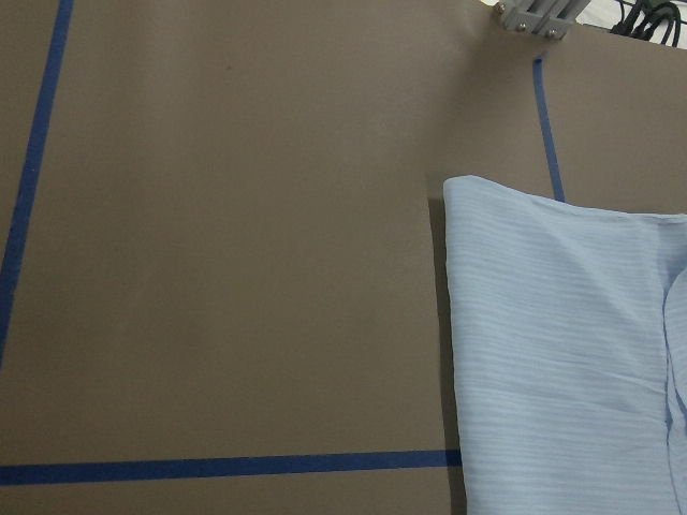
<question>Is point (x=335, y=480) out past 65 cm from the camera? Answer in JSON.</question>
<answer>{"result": false}</answer>
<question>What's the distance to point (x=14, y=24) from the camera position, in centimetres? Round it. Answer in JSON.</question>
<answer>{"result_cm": 35}</answer>
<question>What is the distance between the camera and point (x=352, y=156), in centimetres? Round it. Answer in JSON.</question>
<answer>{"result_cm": 38}</answer>
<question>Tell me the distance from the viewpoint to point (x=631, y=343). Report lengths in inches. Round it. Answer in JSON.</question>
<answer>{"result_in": 15}</answer>
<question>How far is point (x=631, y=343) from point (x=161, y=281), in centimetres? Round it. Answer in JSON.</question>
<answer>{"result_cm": 35}</answer>
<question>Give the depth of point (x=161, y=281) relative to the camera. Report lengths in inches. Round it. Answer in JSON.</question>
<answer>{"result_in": 12}</answer>
